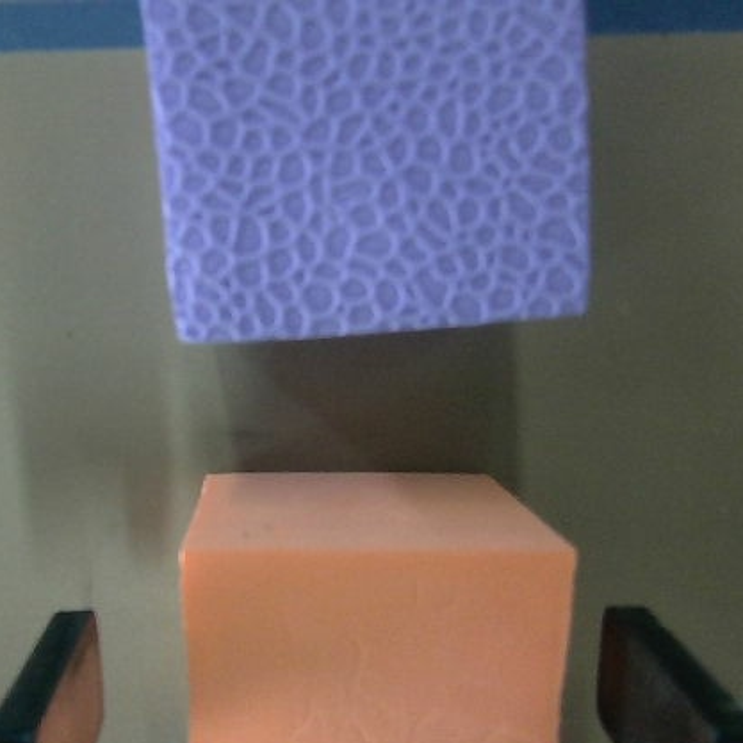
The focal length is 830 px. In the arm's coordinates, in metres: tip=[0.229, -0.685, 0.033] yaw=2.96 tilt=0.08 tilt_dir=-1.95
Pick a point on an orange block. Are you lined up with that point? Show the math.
Orange block: pixel (378, 619)
Spot straight below the gripper: (349, 627)
Gap right in the image ~ 0.003 m
Gap up in the image ~ 0.012 m
Image right, in the arm's axes = (cos(yaw), sin(yaw)) = (cos(2.96), sin(2.96)) = (-0.984, 0.181)
Image up, in the arm's axes = (-sin(yaw), cos(yaw)) = (-0.181, -0.984)
Move = gap right * image right + gap up * image up = 0.003 * (-0.984, 0.181) + 0.012 * (-0.181, -0.984) = (-0.005, -0.011) m
New position = tip + move = (0.229, -0.685) + (-0.005, -0.011) = (0.224, -0.696) m
Distance to move = sqrt((-0.005)**2 + (-0.011)**2) = 0.012 m
Lined up (within 0.02 m)? 0.012 < 0.02, so yes
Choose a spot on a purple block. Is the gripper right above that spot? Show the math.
Purple block: pixel (375, 159)
Spot straight below the gripper: (349, 627)
Gap right in the image ~ 0.002 m
Gap up in the image ~ 0.080 m
Image right, in the arm's axes = (cos(yaw), sin(yaw)) = (cos(2.96), sin(2.96)) = (-0.984, 0.181)
Image up, in the arm's axes = (-sin(yaw), cos(yaw)) = (-0.181, -0.984)
Move = gap right * image right + gap up * image up = 0.002 * (-0.984, 0.181) + 0.080 * (-0.181, -0.984) = (-0.016, -0.078) m
New position = tip + move = (0.229, -0.685) + (-0.016, -0.078) = (0.213, -0.763) m
Distance to move = sqrt((-0.016)**2 + (-0.078)**2) = 0.080 m
Lined up (within 0.02 m)? 0.080 >= 0.02, so no
